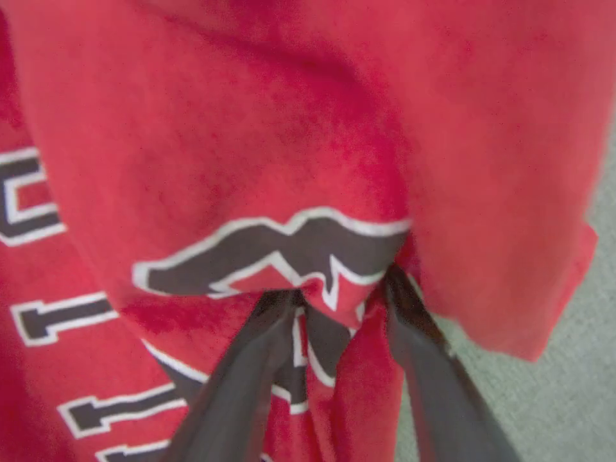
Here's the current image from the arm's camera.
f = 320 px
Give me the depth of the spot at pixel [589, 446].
12.9 centimeters

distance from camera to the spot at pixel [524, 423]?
12.5 centimeters

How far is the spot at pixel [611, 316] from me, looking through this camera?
10.6 centimeters

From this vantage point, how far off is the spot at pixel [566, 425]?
12.7 centimeters

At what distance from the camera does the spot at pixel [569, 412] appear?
12.6 centimeters

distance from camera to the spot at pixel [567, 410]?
12.5 centimeters

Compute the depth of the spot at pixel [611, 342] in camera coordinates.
11.2 centimeters

